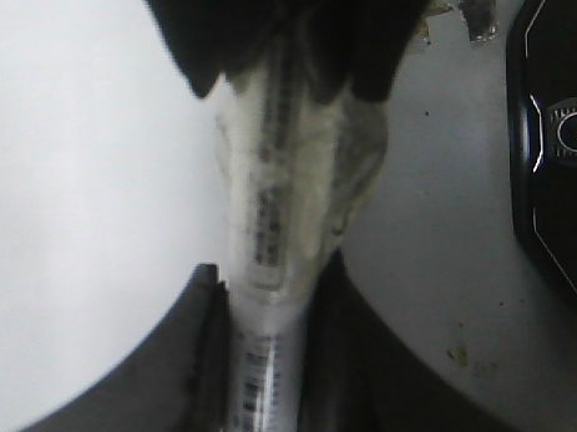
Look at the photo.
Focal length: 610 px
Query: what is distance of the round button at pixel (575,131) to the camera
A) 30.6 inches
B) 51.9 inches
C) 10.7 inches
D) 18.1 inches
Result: A
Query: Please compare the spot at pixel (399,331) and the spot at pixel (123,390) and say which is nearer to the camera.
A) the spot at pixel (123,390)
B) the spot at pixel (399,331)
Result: A
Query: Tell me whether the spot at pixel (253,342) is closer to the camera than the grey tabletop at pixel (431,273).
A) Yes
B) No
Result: A
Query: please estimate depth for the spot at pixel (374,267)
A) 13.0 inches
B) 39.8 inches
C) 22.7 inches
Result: B
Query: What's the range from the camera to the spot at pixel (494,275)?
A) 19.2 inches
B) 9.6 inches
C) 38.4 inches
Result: C
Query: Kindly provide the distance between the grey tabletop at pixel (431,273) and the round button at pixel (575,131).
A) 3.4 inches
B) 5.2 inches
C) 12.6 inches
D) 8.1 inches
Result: C
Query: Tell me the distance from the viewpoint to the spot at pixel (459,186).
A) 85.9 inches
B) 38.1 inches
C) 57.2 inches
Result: B
